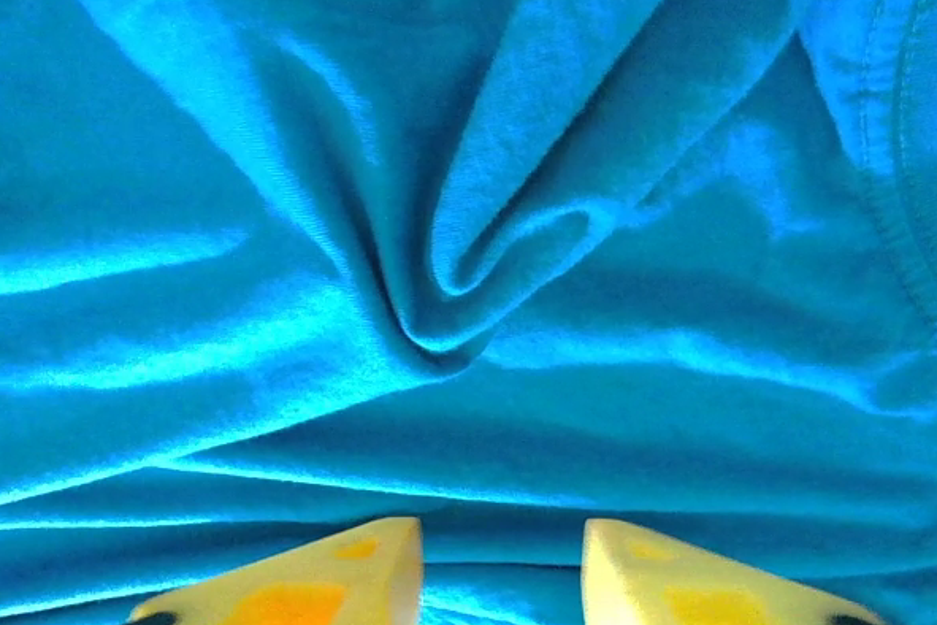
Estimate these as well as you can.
Query: Advance the TCP 2.2cm along its approach direction: would it remain short of the t-shirt at (508, 273)? Return a boolean.
Result: true
Query: sideways + vertical offset from gripper axis to the t-shirt at (508, 273)
Result: In the plane perpendicular to the gripper's axis, the tool must move to align with the t-shirt at (508, 273) by 0.1cm to the right and 2.3cm up.
